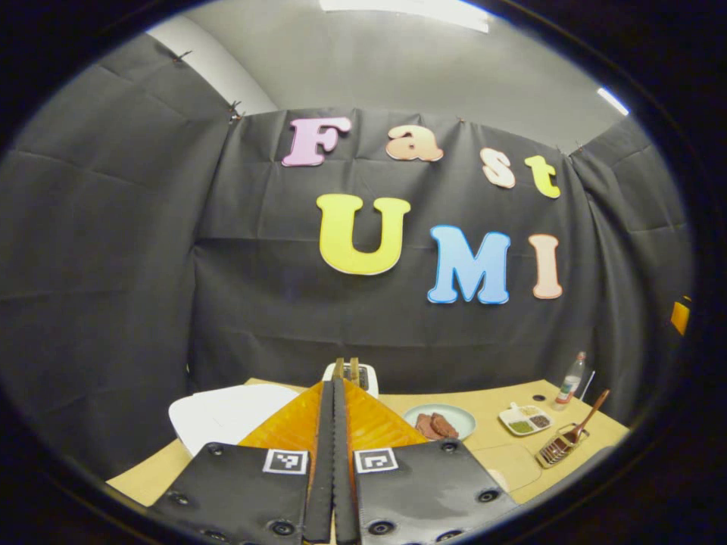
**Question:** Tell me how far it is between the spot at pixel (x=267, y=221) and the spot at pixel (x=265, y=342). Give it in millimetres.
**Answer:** 555 millimetres.

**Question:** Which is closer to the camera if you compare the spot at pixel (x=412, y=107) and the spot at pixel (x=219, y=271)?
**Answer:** The spot at pixel (x=219, y=271).

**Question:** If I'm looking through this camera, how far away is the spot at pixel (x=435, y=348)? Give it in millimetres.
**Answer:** 829 millimetres.

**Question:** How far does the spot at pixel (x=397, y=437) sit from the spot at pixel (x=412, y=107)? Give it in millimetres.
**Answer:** 3044 millimetres.

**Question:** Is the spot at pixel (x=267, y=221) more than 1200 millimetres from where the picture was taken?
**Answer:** No.

